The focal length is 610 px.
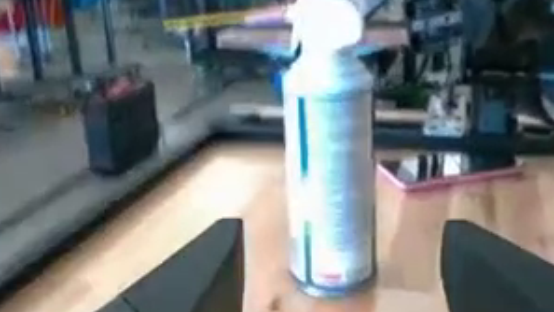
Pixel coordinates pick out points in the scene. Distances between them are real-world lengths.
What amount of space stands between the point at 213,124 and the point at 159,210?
0.799 feet

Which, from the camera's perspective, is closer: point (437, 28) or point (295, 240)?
point (295, 240)

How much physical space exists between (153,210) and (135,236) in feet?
0.20

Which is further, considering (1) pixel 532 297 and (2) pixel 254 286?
(2) pixel 254 286

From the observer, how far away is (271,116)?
2.894 ft

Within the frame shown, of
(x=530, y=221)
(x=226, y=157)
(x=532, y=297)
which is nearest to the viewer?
(x=532, y=297)

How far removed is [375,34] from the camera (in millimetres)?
2147

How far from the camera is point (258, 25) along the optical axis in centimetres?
234.3

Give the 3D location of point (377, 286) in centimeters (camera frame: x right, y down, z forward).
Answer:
(7.8, 10.1, 46.8)

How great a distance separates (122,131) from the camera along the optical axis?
301.3cm

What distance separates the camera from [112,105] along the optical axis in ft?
9.70

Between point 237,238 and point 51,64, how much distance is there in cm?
498.6

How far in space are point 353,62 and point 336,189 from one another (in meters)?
0.09

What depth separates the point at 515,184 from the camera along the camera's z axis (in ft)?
2.13

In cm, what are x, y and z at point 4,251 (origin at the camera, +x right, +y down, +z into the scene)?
(-104.3, 36.3, 232.5)

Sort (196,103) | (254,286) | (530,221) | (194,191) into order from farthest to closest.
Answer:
(196,103) > (194,191) > (530,221) > (254,286)

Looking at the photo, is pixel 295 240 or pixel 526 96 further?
pixel 526 96

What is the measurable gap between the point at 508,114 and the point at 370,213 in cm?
34.7

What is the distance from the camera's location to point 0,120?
162.07 inches

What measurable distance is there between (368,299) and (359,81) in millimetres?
163

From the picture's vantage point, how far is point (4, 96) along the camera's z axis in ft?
13.84

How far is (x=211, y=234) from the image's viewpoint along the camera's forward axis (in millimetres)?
97

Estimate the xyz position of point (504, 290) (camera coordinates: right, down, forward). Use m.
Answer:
(0.030, 0.018, 0.080)
